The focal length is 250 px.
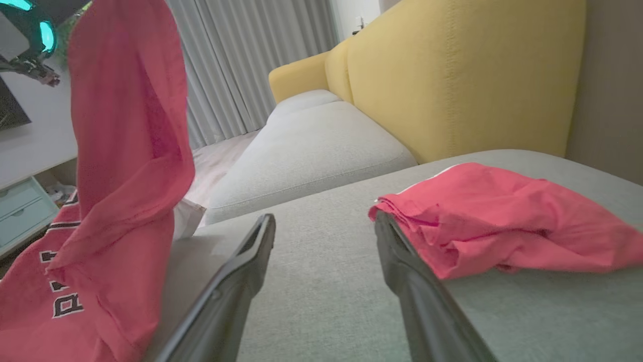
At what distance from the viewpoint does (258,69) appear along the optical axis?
3.166 meters

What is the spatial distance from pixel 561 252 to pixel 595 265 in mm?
21

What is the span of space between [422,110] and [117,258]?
2.010ft

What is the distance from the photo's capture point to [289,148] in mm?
749

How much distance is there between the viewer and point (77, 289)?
21.5 centimetres

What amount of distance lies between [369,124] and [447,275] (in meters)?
0.703

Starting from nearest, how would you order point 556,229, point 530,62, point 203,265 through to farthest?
1. point 556,229
2. point 203,265
3. point 530,62

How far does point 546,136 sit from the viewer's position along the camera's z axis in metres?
0.518

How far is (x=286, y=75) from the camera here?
8.261 feet

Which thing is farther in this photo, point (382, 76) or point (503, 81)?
point (382, 76)

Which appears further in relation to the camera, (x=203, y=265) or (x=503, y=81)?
(x=503, y=81)

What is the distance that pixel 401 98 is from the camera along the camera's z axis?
2.256 ft

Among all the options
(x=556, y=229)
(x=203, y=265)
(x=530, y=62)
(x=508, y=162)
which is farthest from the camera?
(x=530, y=62)

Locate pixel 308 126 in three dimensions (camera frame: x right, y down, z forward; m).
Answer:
(-0.051, -0.286, 0.946)

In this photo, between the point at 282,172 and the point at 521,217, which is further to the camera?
the point at 282,172

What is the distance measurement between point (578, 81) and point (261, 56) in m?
3.325

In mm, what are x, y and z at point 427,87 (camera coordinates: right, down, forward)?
(230, -249, 537)

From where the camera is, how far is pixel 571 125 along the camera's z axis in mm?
527

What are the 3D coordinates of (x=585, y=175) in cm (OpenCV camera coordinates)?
(33.5, -3.4, 29.9)

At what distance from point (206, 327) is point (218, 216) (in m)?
0.583

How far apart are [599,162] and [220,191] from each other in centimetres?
87.1

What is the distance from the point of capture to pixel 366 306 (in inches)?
7.95

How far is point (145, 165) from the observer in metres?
0.217
